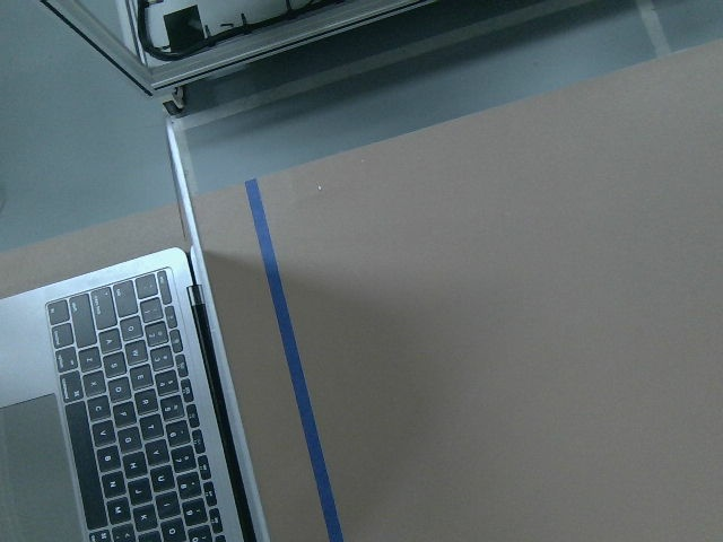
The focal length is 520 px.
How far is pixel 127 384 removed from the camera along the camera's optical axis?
0.389 m

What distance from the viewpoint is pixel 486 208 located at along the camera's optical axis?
1.282ft

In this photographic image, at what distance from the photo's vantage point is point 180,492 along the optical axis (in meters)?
0.374

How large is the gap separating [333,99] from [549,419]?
1.139 metres

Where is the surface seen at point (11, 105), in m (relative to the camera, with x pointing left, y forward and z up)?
(0.957, 1.427, 0.459)

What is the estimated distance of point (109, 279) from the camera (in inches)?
15.84

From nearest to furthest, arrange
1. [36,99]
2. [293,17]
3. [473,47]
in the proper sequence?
[293,17] → [473,47] → [36,99]

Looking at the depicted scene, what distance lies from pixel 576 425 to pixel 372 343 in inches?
6.03

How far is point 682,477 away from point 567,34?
122.6 centimetres

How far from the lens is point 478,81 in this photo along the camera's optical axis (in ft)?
4.302

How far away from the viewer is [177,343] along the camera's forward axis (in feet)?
1.274

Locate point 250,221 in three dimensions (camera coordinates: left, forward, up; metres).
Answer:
(0.087, 0.411, 0.040)

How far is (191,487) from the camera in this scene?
37.3 centimetres

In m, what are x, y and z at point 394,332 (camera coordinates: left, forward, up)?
(-0.025, 0.387, -0.044)

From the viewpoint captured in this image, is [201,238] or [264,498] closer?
[264,498]

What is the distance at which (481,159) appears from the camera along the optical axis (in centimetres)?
39.6

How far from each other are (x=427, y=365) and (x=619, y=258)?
15.7cm

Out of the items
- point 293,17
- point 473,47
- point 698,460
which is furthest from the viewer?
point 473,47

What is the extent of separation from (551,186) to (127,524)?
0.394 meters

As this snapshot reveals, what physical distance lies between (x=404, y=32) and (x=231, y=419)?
123.1 cm

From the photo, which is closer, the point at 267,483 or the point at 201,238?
the point at 267,483

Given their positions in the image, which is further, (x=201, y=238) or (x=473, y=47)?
(x=473, y=47)

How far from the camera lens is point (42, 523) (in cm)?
38.6
